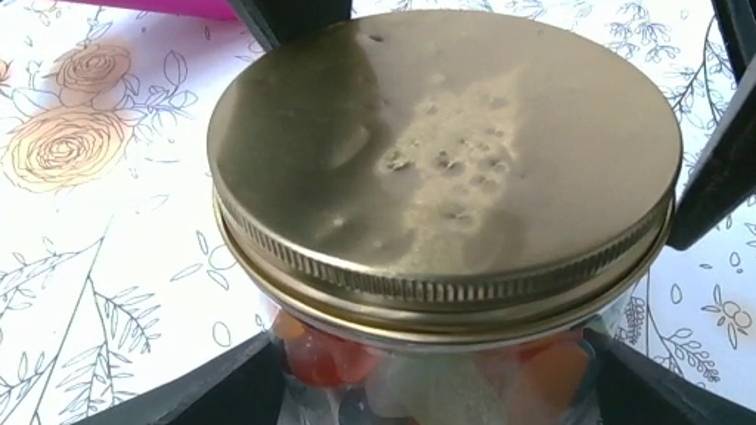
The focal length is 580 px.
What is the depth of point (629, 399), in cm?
11.9
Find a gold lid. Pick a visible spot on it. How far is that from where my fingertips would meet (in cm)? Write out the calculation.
Where the fingertips would meet: at (440, 332), depth ≈ 14.9 cm
Gold lid: at (436, 176), depth ≈ 8.3 cm
Ahead = object depth - fingertip depth = 8.3 - 14.9 = -6.6 cm
Right of the fingertips ≈ 0.0 cm
Down from the fingertips ≈ -3.0 cm
Distance = sqrt(ahead^2 + right^2 + down^2) = sqrt((-6.6)^2 + 0.0^2 + (-3.0)^2) = 7.2 cm
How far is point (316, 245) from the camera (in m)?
0.075
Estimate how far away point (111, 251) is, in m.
0.163
